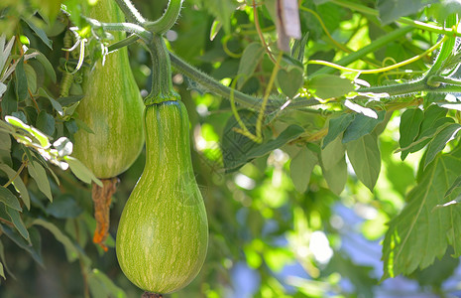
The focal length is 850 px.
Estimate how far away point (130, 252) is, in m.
0.82
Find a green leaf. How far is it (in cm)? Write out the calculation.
Location: (261, 149)
Opposite edges: (225, 166), (302, 128)
Size in the image = √((302 − 225)² + (166 − 128)²) = 86 px
True size ≈ 9.5 cm
Distance = focal length × true size ÷ size in the image = 850 × 9.5 ÷ 86 = 93.9 cm
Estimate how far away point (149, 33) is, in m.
0.81
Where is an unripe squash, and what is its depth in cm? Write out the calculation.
Location: (164, 209)
Opposite edges: (160, 292), (170, 101)
Size in the image = √((170 − 160)² + (292 − 101)²) = 191 px
True size ≈ 18.7 cm
Distance = focal length × true size ÷ size in the image = 850 × 18.7 ÷ 191 = 83.2 cm
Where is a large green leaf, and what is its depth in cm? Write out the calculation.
Location: (365, 159)
Opposite edges: (362, 137), (370, 190)
Size in the image = √((370 − 362)² + (190 − 137)²) = 54 px
True size ≈ 5.8 cm
Distance = focal length × true size ÷ size in the image = 850 × 5.8 ÷ 54 = 91.3 cm
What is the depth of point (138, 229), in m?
0.82
